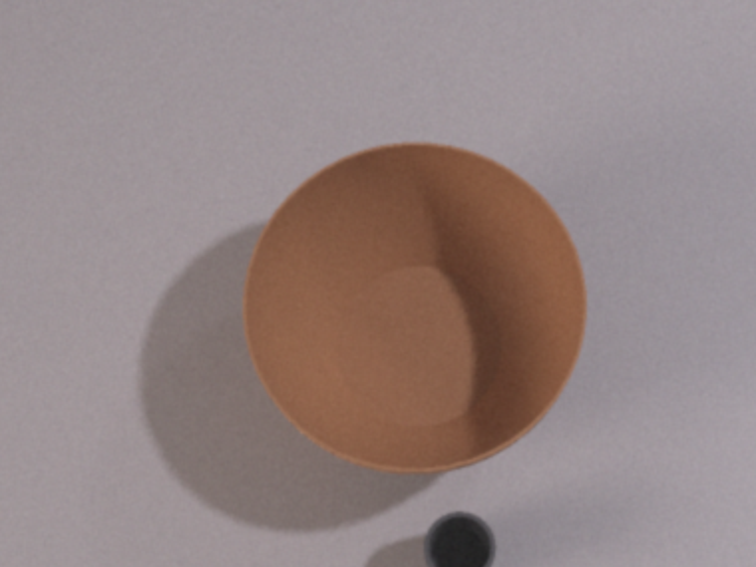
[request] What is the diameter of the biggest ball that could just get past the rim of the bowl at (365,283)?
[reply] About 17 centimeters.
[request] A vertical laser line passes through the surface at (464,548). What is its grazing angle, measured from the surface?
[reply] About 90 degrees.
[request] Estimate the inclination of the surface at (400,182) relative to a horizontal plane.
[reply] About 71 degrees.
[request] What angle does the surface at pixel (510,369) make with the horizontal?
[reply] About 49 degrees.
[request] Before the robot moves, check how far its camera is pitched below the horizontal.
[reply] About 72 degrees.
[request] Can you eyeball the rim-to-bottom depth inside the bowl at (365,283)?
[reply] About 9 centimeters.
